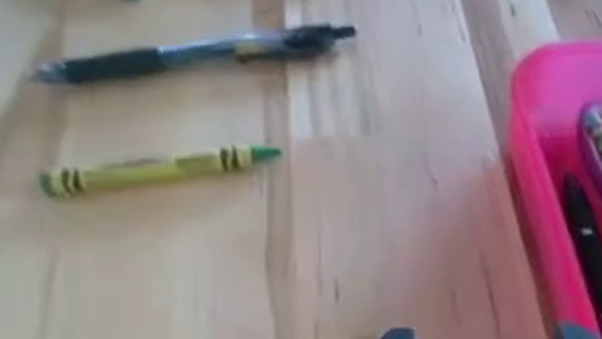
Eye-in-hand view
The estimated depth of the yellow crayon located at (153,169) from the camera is 0.265 meters.
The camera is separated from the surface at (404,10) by 0.320 meters.
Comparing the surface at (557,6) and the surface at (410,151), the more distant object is the surface at (557,6).
